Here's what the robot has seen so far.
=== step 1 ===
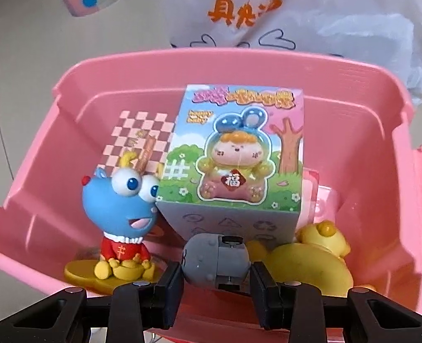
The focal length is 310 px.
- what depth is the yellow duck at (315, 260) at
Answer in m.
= 0.174
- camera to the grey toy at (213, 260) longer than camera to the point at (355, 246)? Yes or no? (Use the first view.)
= No
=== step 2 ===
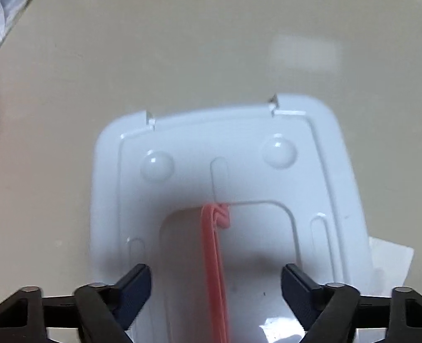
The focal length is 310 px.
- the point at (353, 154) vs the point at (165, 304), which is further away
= point at (353, 154)
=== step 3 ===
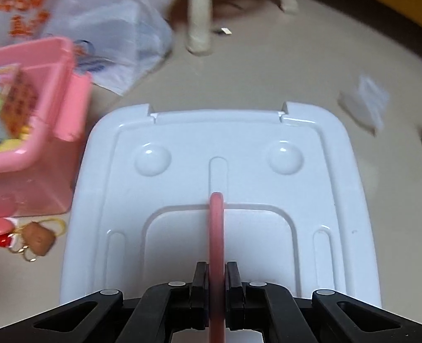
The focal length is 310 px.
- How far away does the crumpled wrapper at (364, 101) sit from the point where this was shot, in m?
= 0.449
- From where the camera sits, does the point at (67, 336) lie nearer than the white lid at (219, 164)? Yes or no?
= Yes
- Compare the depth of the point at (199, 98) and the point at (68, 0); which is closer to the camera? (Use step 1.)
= point at (199, 98)
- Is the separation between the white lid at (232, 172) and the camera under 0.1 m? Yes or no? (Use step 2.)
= No
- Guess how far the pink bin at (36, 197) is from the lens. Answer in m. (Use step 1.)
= 0.212
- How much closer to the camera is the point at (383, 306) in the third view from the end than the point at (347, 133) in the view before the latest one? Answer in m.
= 0.170
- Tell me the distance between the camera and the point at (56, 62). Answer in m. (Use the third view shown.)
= 0.358
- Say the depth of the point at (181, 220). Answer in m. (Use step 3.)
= 0.176
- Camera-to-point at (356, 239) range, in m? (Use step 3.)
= 0.167
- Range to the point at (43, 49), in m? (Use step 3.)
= 0.341
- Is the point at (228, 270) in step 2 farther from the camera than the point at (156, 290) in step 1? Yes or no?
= Yes
